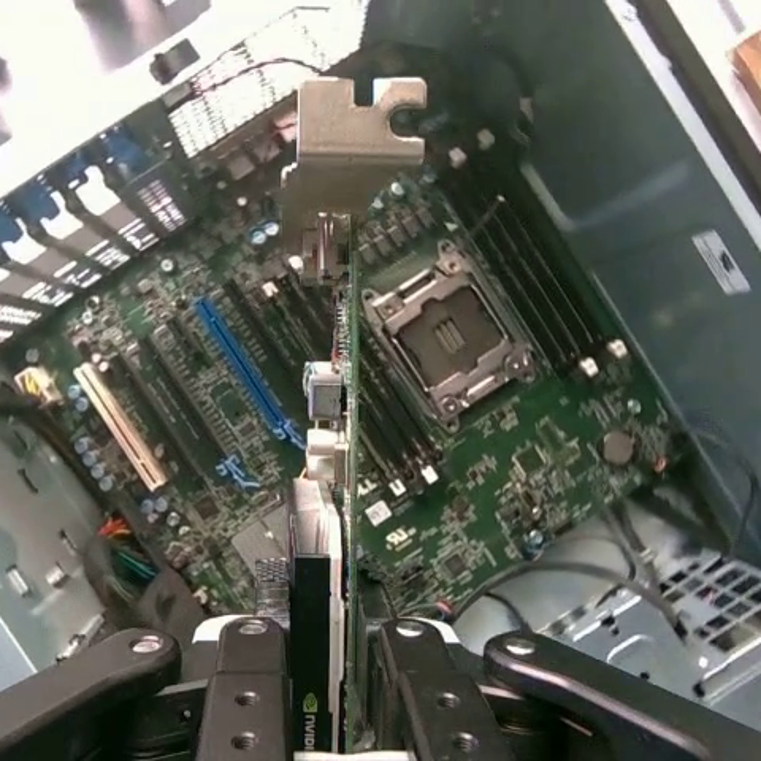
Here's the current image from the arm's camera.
width of the CPU socket seen at (452, 336) in scene - 7.6 centimetres
